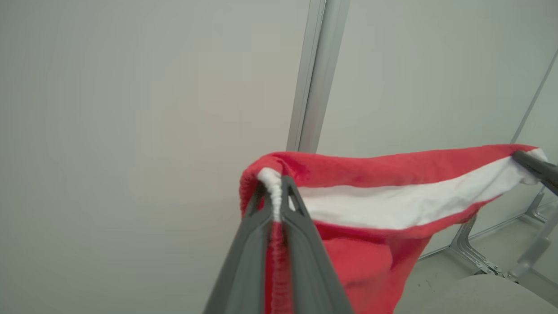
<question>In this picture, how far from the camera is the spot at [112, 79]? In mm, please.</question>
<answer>I'd estimate 231 mm.</answer>
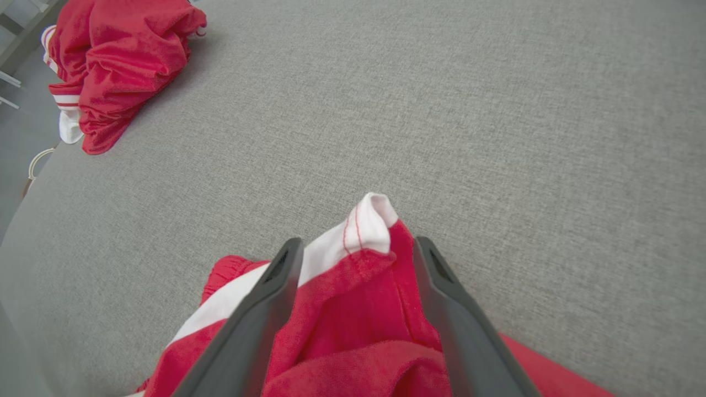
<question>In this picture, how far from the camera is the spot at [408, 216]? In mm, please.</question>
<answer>I'd estimate 146 mm.</answer>
